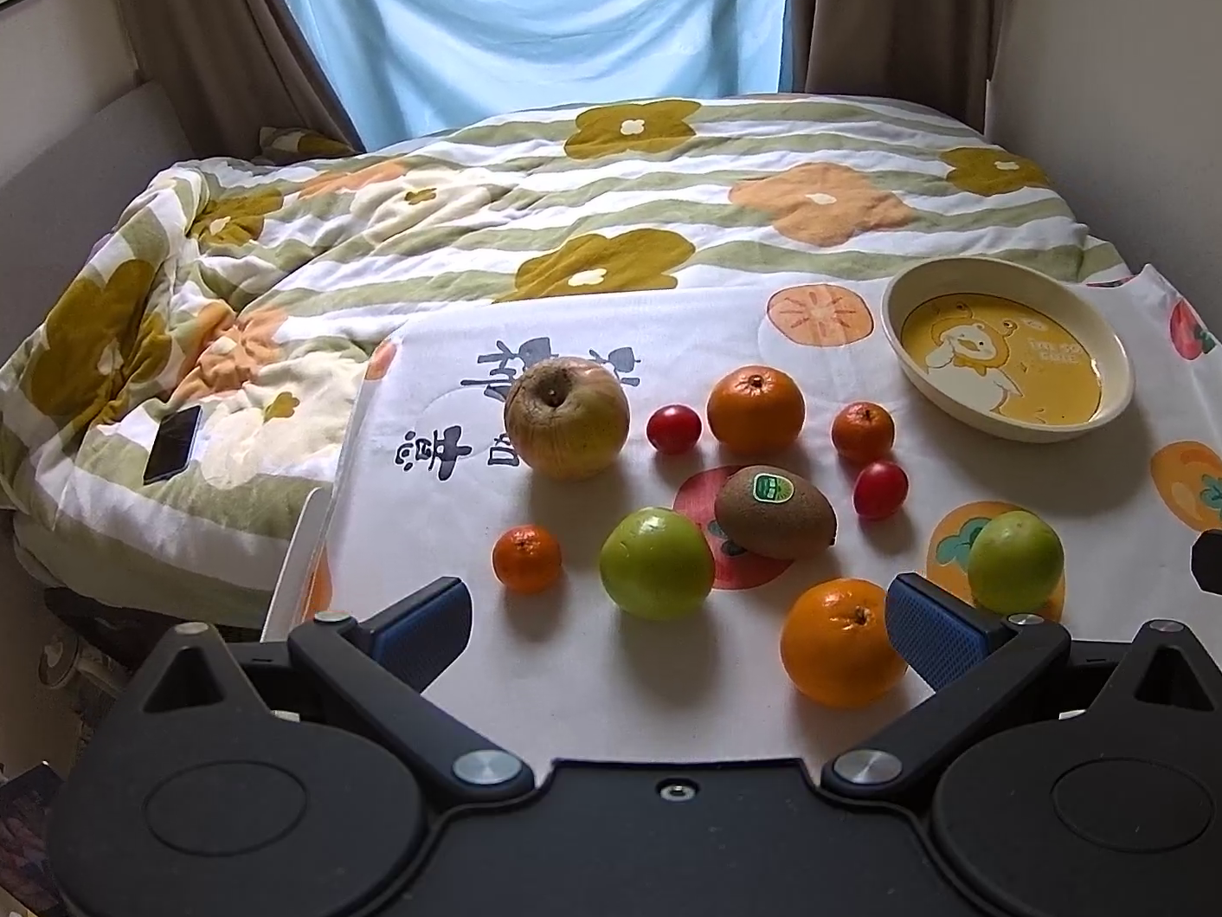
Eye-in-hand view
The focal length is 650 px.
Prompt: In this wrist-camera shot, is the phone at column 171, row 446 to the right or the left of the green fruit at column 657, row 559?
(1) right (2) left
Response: 2

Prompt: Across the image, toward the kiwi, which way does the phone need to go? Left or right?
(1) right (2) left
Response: 1

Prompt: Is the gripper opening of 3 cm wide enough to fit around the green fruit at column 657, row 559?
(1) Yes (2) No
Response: 2

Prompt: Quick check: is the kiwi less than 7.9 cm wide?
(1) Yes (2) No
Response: 1

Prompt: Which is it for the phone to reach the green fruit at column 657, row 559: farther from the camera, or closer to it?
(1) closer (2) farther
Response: 1

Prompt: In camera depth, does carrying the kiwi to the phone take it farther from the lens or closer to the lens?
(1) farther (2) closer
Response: 1

